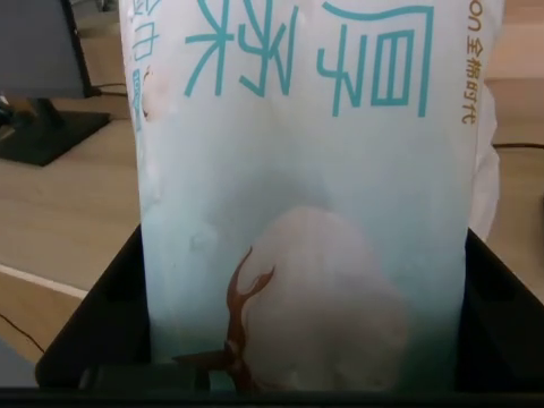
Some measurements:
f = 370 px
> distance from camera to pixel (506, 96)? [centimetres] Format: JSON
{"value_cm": 51.7}
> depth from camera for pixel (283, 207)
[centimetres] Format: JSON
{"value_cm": 7.5}
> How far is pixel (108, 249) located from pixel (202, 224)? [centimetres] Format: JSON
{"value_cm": 39.9}
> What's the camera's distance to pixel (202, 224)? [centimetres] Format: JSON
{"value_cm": 7.5}
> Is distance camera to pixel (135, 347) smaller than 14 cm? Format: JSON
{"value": true}
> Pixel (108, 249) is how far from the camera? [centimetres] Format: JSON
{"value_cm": 42.9}
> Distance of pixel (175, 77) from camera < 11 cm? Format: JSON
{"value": true}
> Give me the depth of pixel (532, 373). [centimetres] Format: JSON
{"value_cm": 6.5}
